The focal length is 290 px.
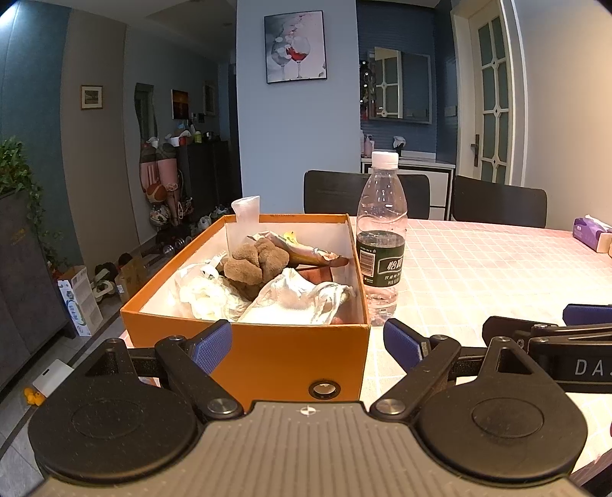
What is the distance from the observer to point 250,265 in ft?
1.094

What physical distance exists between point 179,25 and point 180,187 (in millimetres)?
1941

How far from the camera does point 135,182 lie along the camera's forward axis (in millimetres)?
2339

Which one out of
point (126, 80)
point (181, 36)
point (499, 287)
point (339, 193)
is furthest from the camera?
point (181, 36)

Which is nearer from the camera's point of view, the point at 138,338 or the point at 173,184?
the point at 138,338

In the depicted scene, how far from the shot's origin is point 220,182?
11.630 feet

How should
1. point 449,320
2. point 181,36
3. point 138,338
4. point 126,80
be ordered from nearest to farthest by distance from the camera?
point 138,338 → point 449,320 → point 126,80 → point 181,36

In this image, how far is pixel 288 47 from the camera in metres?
1.676

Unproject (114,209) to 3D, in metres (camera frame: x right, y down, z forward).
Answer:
(-1.759, -0.404, 2.077)

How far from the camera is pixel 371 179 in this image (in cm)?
31.4

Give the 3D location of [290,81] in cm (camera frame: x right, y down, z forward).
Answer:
(-15.7, -125.7, 179.9)

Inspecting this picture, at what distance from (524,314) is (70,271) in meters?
2.013

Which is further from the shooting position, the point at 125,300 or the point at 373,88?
the point at 373,88

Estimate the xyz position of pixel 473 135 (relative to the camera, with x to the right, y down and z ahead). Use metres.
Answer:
(1.238, -0.913, 1.805)

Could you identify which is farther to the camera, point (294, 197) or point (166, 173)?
point (166, 173)

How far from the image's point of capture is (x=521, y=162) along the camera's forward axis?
3.680 feet

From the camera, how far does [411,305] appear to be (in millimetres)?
411

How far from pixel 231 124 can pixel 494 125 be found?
3.424m

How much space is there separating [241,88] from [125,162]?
4.317ft

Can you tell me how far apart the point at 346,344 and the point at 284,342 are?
4.4 centimetres

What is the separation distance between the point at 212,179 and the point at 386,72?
2384mm

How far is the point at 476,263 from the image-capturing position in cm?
54.3

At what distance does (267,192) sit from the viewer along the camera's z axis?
215.9 centimetres
